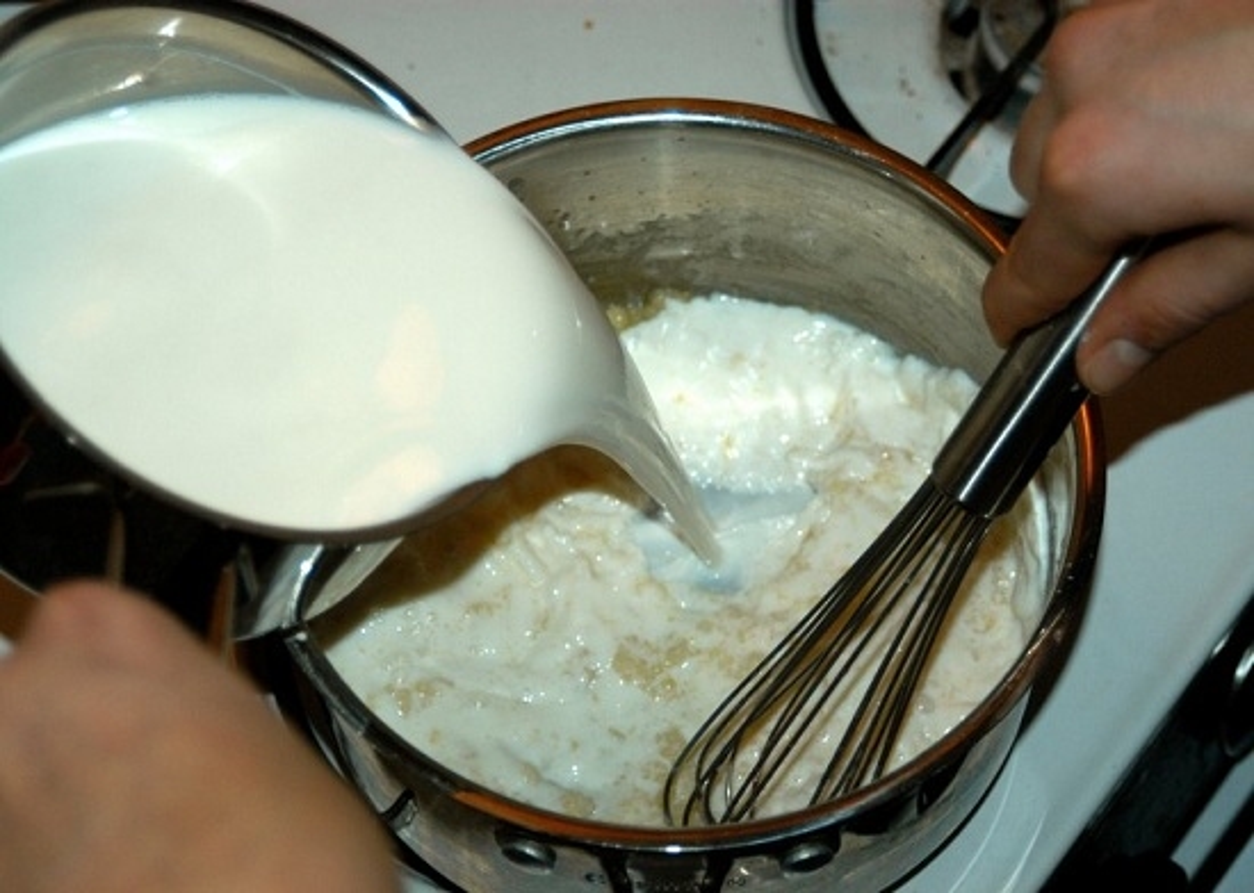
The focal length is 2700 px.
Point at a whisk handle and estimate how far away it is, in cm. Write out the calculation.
Position in the image: (1022, 406)
Edges: (961, 502), (1138, 244)
Apparent size = √((1138 - 961)² + (502 - 244)²) = 313 px
True size ≈ 7.5 cm
Distance = focal length × true size / apparent size = 2700 × 7.5 / 313 = 64.7 cm
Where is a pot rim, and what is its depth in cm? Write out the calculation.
Position in the image: (958, 734)
Edges: (726, 850), (828, 126)
Apparent size = √((828 - 726)² + (850 - 126)²) = 731 px
True size ≈ 17.5 cm
Distance = focal length × true size / apparent size = 2700 × 17.5 / 731 = 64.6 cm
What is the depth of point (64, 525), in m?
0.57
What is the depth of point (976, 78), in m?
0.81
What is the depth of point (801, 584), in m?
0.76
